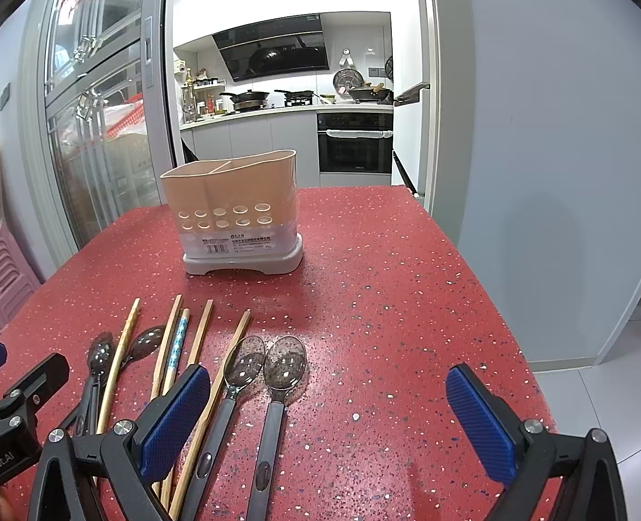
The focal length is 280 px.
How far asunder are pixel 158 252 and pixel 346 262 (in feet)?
0.991

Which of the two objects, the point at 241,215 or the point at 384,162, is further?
the point at 384,162

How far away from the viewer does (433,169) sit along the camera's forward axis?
1.609ft

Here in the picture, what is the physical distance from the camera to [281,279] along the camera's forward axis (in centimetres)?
31.4

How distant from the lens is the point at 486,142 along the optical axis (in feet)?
1.407

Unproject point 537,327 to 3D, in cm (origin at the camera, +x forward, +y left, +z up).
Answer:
(61.0, -62.2, -17.4)

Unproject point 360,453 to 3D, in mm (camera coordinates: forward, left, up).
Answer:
(141, -24, -118)

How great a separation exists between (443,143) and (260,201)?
14.58 inches

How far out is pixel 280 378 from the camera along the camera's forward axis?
0.188 meters

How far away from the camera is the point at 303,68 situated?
2.014 m

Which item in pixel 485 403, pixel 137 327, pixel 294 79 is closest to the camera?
pixel 485 403

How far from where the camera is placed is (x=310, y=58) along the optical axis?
1955 millimetres

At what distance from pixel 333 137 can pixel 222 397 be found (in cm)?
193.8

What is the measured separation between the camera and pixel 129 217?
0.622m

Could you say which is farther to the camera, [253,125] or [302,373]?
[253,125]

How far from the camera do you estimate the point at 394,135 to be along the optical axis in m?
1.284

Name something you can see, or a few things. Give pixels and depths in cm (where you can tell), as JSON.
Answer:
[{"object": "holder", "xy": [237, 214], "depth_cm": 28.8}, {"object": "chopstick", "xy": [215, 391]}]

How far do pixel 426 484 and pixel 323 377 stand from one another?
4.33 inches
